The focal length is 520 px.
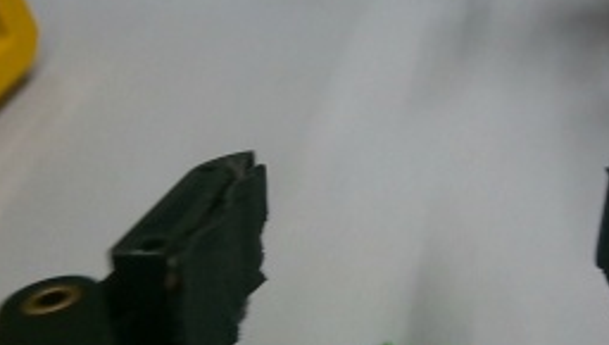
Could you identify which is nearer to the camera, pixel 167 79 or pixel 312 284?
pixel 312 284

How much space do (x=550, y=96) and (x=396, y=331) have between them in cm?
14.1

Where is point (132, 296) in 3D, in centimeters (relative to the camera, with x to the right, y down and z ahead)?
(-2.2, 1.6, 7.0)

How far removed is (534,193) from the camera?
0.190 m

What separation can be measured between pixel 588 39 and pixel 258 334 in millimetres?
228

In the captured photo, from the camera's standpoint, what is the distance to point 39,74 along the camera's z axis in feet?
0.824

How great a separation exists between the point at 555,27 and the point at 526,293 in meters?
0.173

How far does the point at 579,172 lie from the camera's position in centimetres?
19.6

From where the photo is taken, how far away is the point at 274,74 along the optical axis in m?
0.246

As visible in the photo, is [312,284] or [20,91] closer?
[312,284]

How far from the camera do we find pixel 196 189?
3.40 inches

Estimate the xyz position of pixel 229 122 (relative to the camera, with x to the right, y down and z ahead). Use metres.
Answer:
(-0.031, -0.021, 0.225)

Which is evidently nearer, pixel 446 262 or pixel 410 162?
pixel 446 262

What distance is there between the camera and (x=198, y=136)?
219 mm

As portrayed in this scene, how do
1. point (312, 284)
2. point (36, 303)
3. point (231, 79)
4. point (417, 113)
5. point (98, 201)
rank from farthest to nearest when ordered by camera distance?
point (231, 79), point (417, 113), point (98, 201), point (312, 284), point (36, 303)

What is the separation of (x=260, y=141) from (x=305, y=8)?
10.5 centimetres

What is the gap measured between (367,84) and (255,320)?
0.405ft

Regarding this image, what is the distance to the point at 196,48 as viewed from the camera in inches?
10.32

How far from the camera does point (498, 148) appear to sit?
0.679 ft

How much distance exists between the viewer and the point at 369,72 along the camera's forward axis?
0.245 m

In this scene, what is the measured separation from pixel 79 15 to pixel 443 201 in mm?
213

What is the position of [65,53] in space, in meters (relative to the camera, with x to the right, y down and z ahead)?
(-0.111, -0.056, 0.261)

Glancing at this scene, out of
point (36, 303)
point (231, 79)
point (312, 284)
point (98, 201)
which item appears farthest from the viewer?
point (231, 79)
